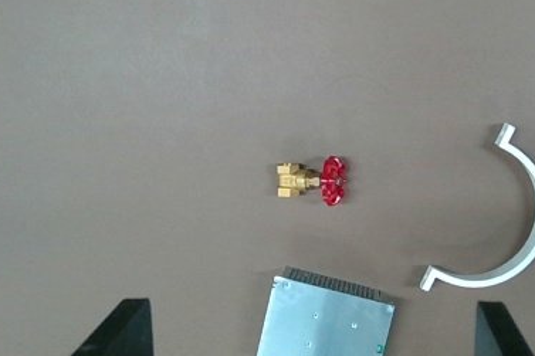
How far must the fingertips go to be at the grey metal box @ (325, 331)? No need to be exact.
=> About 0.44 m.
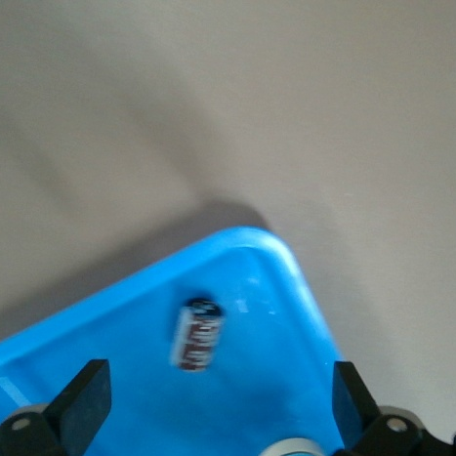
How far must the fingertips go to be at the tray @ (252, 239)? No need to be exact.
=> About 0.10 m.
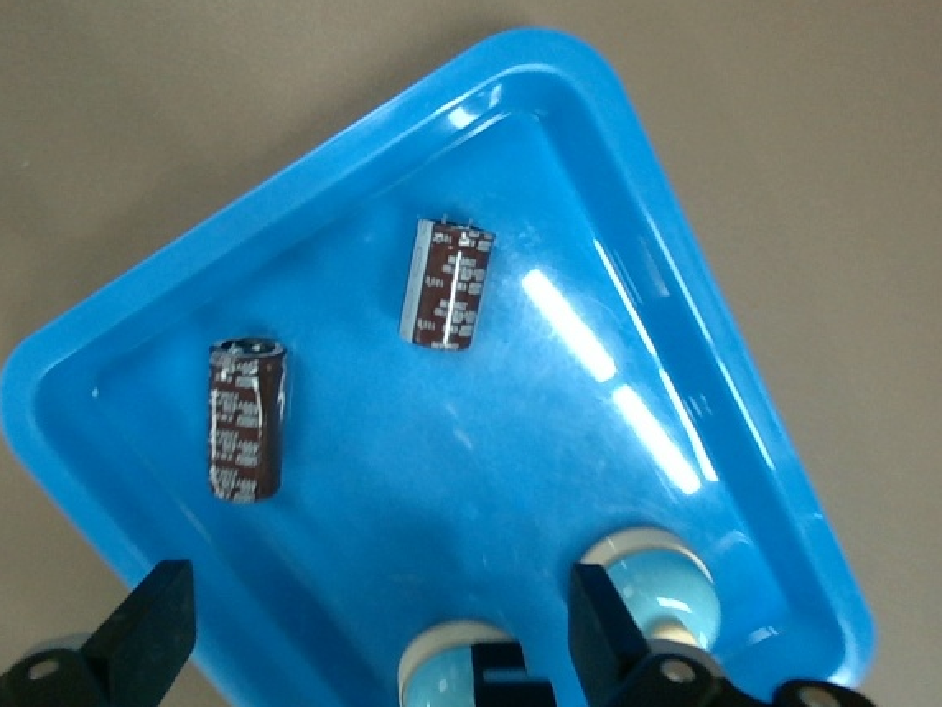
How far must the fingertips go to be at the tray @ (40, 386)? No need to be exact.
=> About 0.16 m.
